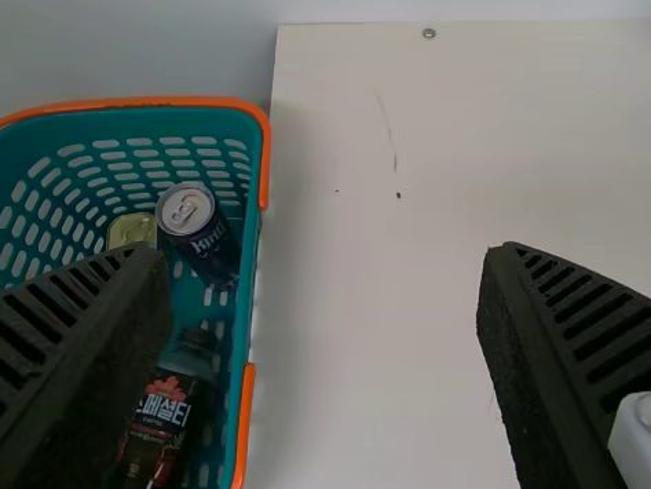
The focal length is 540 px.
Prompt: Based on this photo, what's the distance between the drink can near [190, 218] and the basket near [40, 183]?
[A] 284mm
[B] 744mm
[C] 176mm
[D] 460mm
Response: C

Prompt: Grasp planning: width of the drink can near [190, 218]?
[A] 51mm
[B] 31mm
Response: A

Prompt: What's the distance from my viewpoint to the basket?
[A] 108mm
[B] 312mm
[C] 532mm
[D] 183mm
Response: C

